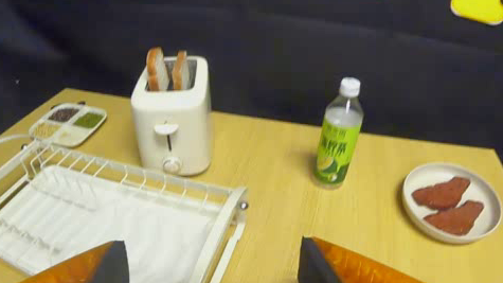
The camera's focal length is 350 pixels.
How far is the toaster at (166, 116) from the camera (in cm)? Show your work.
True span ≈ 11.9 cm
Opposite edges: (133, 119), (209, 114)
Span in pixels = √((209 - 133)² + (119 - 114)²) = 76 px
Distance from the camera = focal length × true span / span in pixels = 350 × 11.9 / 76 = 54.8 cm
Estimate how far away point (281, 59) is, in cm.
75.9
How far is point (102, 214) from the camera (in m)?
0.487
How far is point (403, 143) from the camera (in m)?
0.652
